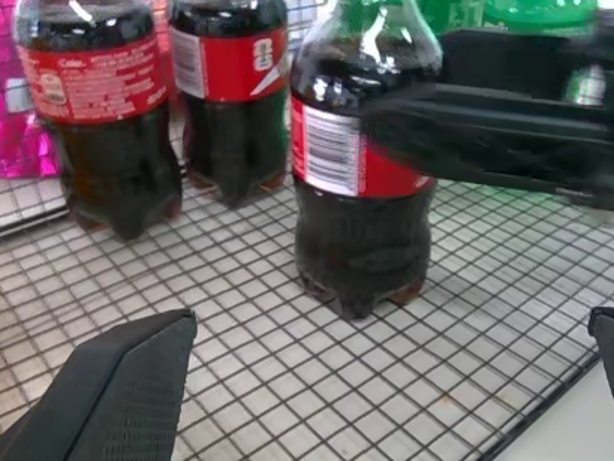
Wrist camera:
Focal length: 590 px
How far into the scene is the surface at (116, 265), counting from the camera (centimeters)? 30.6 cm.
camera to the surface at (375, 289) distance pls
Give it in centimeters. 25.1 cm.
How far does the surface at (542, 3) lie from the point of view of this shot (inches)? 11.6 in.
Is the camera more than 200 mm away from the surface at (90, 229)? Yep.
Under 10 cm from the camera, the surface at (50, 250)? Nope.
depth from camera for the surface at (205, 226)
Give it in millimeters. 335 mm.
